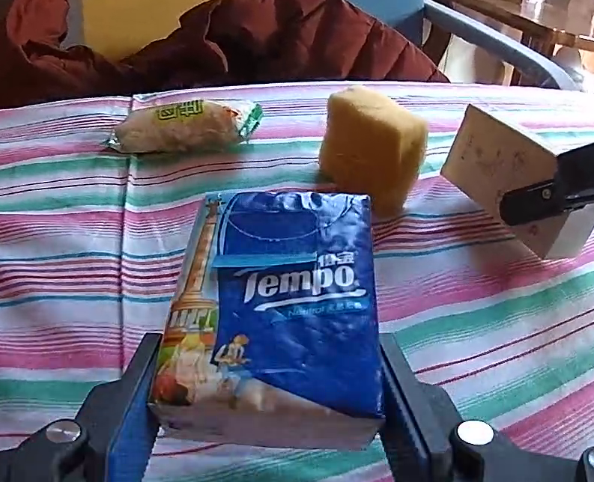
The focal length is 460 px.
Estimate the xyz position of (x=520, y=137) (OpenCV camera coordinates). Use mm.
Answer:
(125, -56, 230)

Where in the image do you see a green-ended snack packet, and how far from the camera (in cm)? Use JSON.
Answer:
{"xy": [184, 129], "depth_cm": 29.6}

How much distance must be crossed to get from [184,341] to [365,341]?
4.0cm

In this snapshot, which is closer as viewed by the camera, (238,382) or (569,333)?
(238,382)

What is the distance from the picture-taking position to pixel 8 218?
232 mm

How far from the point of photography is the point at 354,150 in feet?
0.894

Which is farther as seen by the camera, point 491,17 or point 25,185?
point 491,17

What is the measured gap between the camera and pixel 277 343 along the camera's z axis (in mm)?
100

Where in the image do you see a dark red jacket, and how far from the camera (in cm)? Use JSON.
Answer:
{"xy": [278, 35], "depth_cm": 55.7}

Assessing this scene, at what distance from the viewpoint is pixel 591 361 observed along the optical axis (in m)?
0.192

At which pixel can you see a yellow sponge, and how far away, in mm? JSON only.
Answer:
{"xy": [371, 147], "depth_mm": 264}

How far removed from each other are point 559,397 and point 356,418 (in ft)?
0.460

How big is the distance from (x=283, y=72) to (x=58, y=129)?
1.084 ft

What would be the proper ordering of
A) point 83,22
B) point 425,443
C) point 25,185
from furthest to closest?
point 83,22
point 25,185
point 425,443

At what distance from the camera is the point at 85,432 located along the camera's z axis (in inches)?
2.90

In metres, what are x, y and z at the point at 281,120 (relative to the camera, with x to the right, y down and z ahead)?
(-0.012, -0.095, 0.358)

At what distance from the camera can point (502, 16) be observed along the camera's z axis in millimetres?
932

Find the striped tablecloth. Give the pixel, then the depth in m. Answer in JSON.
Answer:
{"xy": [540, 334], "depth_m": 0.205}

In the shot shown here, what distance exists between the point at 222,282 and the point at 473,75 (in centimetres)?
167.7

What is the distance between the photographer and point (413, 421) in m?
0.083

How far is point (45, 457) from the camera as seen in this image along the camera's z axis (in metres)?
0.065

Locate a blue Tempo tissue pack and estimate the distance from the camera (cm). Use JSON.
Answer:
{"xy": [278, 312], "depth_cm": 10.5}
